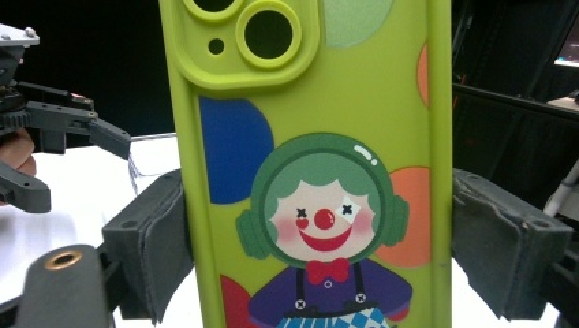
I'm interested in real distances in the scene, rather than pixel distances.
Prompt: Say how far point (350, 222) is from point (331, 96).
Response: 3.4 centimeters

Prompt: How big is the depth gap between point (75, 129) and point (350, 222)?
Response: 18.7 centimeters

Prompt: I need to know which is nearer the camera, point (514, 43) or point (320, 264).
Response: point (320, 264)

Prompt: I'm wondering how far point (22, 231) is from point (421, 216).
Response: 37.6 centimeters

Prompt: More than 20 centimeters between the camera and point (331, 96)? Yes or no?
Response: no

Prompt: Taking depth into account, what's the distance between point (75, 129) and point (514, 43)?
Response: 169.8 centimeters

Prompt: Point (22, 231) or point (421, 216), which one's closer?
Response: point (421, 216)

